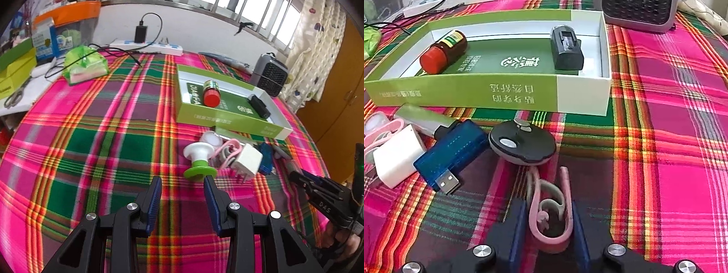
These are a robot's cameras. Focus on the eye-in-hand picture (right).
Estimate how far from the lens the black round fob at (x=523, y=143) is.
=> 5.1 inches
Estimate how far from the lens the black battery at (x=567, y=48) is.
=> 8.0 inches
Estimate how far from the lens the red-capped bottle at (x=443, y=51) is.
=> 8.6 inches
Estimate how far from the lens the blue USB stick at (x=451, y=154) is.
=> 5.6 inches
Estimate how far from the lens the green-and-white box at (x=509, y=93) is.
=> 6.7 inches
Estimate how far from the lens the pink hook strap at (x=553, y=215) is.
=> 4.5 inches
